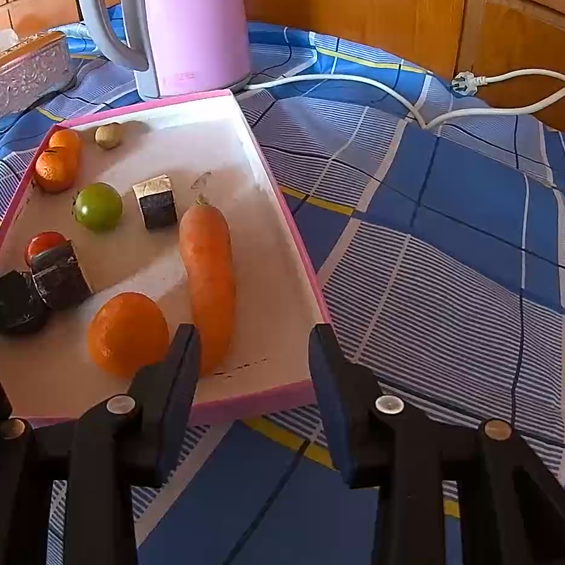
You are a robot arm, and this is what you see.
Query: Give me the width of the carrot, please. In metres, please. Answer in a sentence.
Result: Width-wise, the carrot comes in at 0.025 m.
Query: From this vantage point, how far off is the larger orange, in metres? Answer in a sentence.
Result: The camera sees the larger orange at a depth of 0.152 m.
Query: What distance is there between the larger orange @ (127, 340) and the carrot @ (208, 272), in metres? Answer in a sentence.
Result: The 3D distance between the larger orange and the carrot comes to 0.056 m.
